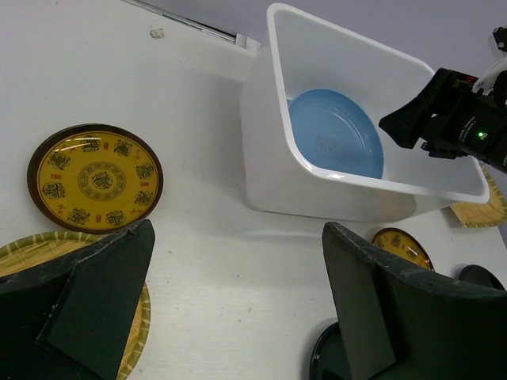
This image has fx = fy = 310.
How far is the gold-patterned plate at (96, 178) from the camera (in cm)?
35.8
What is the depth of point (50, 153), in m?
0.37
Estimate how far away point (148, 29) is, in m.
0.54
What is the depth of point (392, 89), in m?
0.57
